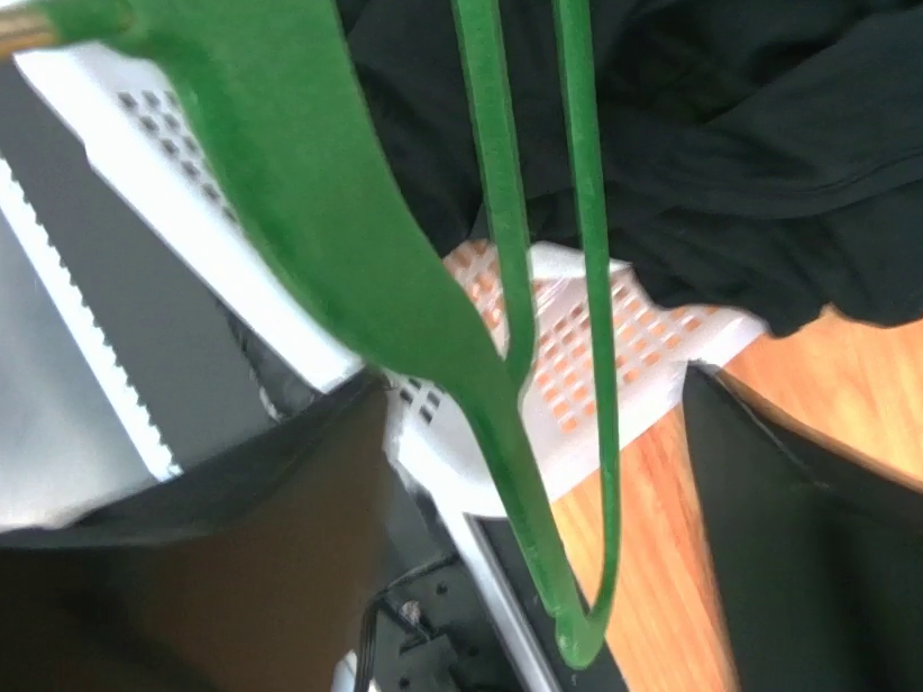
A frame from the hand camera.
To put the black cloth at [846, 26] at the image centre by sliding the object itself, should it move right or left? Left
For the shortest reach from an image edge to the black cloth at [846, 26], should the arm enter from the left or right edge? Right
